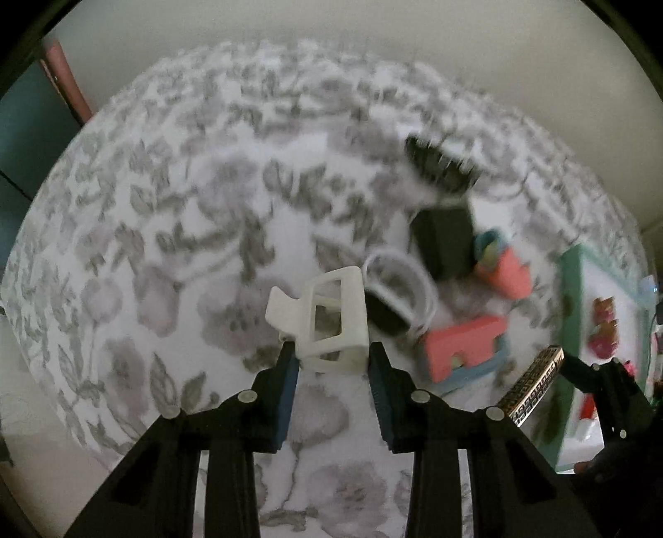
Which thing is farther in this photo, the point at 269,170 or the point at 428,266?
the point at 269,170

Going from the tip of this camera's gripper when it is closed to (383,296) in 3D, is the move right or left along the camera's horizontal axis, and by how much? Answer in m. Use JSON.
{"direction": "right", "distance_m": 0.030}

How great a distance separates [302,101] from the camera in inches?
9.36

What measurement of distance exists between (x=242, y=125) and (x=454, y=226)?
0.233m

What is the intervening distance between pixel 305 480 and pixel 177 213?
0.774 feet

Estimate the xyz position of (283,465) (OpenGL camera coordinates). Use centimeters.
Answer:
(-3.2, -12.3, -13.9)

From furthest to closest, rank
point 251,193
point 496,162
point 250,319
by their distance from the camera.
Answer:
point 496,162
point 251,193
point 250,319

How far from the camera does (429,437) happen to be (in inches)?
2.46

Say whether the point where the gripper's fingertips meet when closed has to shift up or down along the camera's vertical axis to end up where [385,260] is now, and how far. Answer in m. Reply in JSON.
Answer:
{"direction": "up", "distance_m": 0.053}

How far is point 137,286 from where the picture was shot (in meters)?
0.169

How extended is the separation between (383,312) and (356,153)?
152 mm

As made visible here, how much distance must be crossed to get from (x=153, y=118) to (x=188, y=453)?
397 millimetres

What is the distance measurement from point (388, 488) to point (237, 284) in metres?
0.186

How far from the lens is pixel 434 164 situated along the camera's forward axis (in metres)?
0.187

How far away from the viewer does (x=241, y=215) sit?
0.623 ft

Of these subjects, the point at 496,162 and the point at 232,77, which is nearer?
the point at 496,162

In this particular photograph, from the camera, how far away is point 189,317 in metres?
0.165

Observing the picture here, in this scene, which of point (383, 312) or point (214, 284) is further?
point (214, 284)

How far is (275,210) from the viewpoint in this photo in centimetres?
19.2

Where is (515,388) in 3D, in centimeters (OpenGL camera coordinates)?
(13.0, -7.3, -13.3)

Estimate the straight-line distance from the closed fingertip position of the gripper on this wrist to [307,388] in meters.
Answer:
0.045

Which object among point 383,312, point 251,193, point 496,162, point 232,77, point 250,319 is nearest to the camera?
point 383,312

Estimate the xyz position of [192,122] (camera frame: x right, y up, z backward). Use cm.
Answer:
(-16.8, 19.7, -22.8)

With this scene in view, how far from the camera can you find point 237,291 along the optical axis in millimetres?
173

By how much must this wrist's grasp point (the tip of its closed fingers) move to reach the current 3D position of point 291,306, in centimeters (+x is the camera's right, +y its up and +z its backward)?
(-2.1, 2.3, -0.9)

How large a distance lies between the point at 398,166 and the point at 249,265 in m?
0.157

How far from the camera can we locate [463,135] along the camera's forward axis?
232 millimetres
